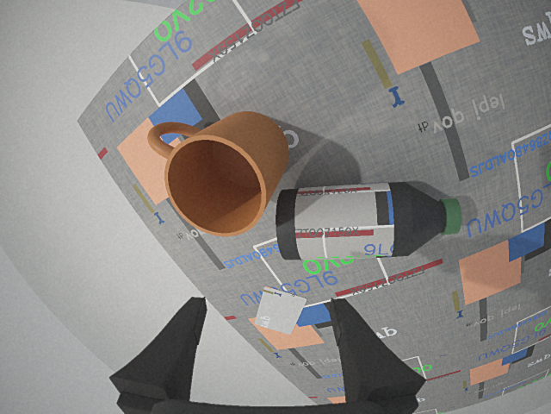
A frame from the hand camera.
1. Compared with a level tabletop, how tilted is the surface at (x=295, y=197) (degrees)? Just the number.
78
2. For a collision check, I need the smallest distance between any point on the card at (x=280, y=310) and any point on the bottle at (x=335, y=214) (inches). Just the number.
3.6
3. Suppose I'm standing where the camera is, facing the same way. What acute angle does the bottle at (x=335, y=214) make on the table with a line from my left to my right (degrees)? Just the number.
11
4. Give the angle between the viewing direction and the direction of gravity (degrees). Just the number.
32
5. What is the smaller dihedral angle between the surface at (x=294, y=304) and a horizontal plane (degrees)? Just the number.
0
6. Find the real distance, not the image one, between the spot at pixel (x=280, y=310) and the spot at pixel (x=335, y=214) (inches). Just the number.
7.8
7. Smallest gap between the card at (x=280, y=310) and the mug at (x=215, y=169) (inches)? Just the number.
5.1
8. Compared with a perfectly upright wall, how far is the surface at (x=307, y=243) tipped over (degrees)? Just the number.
88
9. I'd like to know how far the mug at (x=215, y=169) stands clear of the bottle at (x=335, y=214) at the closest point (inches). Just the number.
0.2
